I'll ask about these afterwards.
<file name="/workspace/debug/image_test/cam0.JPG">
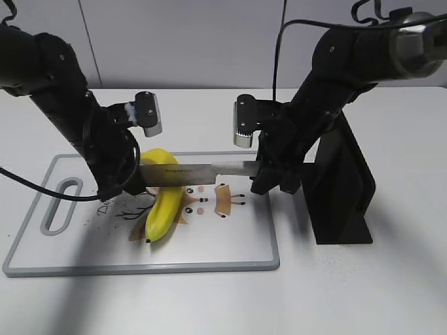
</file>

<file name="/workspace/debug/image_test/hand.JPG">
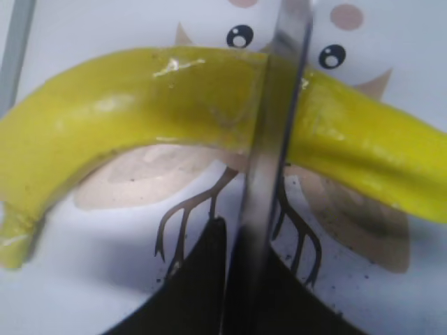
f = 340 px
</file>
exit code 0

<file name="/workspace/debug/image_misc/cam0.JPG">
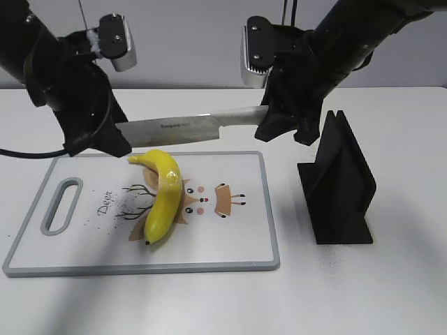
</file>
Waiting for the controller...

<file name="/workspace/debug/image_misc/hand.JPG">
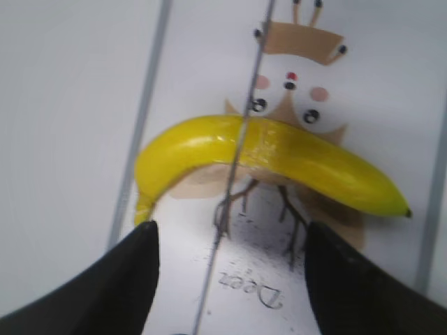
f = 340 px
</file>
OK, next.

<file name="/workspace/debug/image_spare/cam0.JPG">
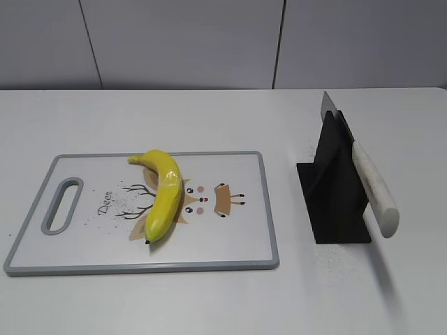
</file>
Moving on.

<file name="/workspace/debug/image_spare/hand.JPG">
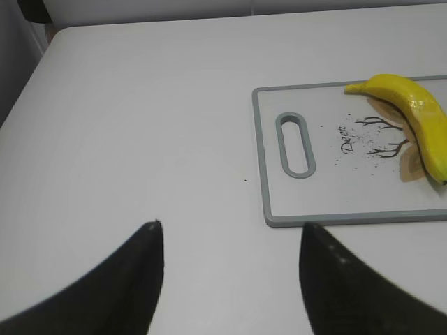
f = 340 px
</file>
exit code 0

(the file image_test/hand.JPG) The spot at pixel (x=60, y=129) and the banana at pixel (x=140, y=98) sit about 27 millimetres from each other.
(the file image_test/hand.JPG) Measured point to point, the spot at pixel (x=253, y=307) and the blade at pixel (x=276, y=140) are 58 millimetres apart.
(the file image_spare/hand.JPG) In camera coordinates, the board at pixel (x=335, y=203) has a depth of 384 millimetres.
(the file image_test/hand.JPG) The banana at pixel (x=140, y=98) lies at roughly 108 millimetres from the camera.
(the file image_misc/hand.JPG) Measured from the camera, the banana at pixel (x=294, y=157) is 221 millimetres away.
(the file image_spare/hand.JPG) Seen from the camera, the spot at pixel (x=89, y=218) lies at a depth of 399 millimetres.
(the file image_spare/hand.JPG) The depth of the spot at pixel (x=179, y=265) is 357 millimetres.
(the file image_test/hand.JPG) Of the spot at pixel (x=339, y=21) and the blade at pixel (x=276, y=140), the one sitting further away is the spot at pixel (x=339, y=21).
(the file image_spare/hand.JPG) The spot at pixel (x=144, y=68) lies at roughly 576 millimetres from the camera.
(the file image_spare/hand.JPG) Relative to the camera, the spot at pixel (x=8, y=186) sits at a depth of 437 millimetres.
